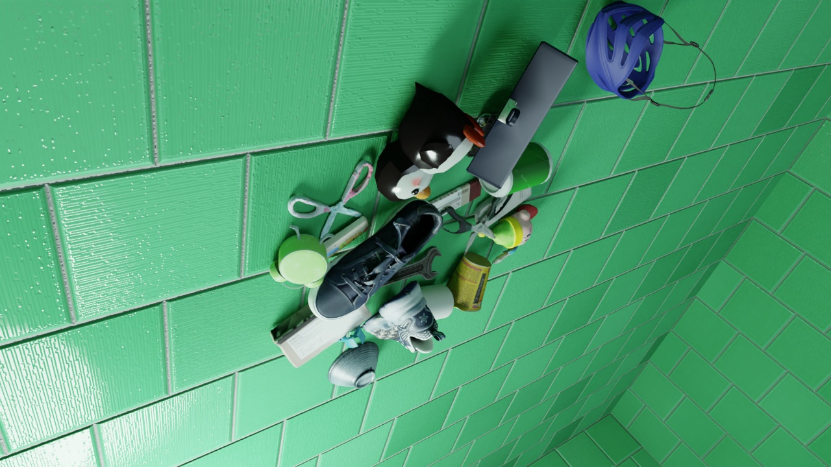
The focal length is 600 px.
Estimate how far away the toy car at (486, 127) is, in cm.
109.5
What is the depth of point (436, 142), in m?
0.892
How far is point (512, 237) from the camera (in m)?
1.310
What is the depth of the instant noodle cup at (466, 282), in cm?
137.3
